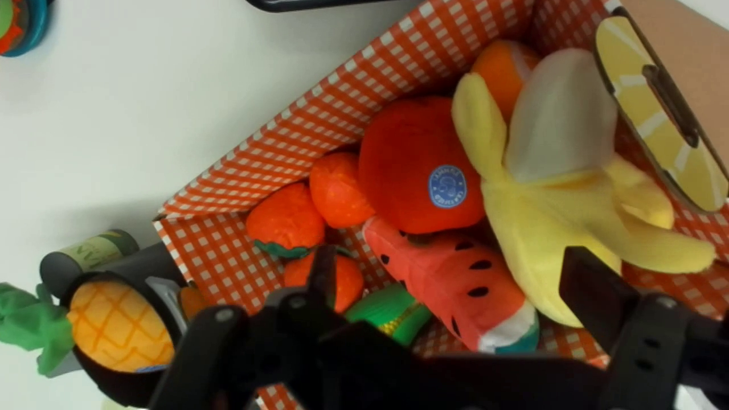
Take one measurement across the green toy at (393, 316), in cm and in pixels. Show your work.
Physical span ≈ 4.1 cm
Opposite edges: (366, 296), (416, 334)
Apparent span = √((416 - 366)² + (334 - 296)²) = 63 px
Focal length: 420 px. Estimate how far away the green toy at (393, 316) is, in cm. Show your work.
Distance from the camera = focal length × physical span / apparent span = 420 × 4.1 / 63 = 27.3 cm
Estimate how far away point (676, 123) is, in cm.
14.8
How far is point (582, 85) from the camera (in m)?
0.168
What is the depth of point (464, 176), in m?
0.211
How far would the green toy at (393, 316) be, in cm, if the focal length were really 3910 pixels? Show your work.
Distance from the camera = focal length × physical span / apparent span = 3910 × 4.1 / 63 = 254.5 cm
